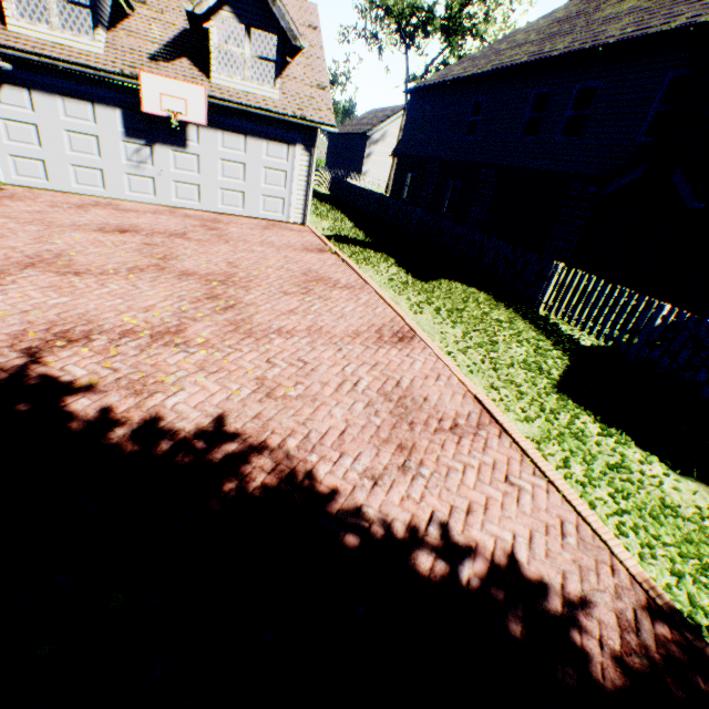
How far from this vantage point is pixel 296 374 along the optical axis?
17.2 ft

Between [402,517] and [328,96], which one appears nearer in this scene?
[402,517]

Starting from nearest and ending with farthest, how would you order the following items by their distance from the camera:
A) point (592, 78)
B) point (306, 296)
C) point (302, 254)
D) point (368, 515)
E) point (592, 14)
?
point (368, 515), point (306, 296), point (302, 254), point (592, 78), point (592, 14)

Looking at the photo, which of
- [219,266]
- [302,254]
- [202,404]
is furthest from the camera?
[302,254]

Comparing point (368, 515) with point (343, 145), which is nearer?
point (368, 515)

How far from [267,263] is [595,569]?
8.65m

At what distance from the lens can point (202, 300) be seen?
21.8 ft

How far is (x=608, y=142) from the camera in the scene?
35.8 ft

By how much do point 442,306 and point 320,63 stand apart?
11.5 m

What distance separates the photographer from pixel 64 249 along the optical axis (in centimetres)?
742

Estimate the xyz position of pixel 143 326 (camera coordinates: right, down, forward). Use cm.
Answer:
(-328, -44, 552)

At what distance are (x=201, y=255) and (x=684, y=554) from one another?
10.1 meters

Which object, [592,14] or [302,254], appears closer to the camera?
[302,254]

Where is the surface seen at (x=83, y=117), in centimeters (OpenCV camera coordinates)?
(-814, -710, 1065)

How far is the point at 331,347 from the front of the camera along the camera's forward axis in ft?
20.1

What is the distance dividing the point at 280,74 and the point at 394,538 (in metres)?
15.1

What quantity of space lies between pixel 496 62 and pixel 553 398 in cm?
1688

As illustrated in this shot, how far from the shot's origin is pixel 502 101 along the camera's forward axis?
14961 millimetres

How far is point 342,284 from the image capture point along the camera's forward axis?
8930 mm

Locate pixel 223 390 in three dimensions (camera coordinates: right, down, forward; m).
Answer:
(-1.72, 0.47, 4.65)

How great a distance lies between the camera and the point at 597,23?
1261 centimetres

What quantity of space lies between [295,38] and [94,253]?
9.13 meters

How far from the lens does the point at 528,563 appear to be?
3.55 meters
